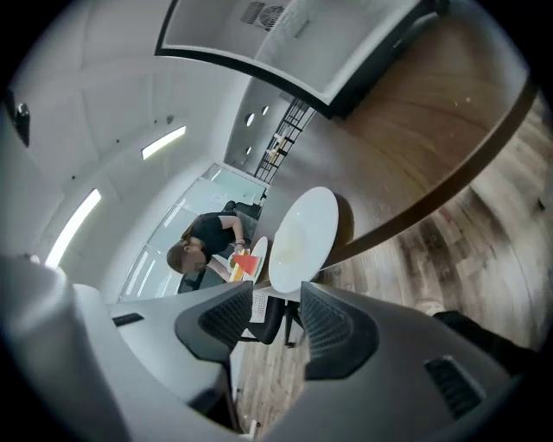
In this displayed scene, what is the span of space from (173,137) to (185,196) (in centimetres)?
136.7

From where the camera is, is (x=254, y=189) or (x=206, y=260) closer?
(x=206, y=260)

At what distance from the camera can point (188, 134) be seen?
3099 mm

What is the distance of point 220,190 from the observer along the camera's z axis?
11.045 feet

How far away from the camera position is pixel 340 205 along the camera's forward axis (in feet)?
0.554

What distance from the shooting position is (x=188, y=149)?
3.408 meters

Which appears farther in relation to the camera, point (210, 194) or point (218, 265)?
point (210, 194)

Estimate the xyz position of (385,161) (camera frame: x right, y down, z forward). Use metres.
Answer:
(0.121, -0.066, 0.113)

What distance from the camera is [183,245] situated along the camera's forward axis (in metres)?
0.722

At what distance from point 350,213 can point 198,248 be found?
2.986 feet

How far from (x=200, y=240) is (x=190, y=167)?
3538mm

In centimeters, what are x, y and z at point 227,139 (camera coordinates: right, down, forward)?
(-145.2, -239.8, 331.3)

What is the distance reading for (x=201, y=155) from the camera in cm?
366.3

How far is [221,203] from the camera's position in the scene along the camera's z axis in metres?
3.176

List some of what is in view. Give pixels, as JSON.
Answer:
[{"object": "white plate", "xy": [302, 230]}]

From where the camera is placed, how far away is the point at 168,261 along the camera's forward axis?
25.98 inches

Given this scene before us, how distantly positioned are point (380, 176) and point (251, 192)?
3.952m

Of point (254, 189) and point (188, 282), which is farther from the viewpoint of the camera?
point (254, 189)
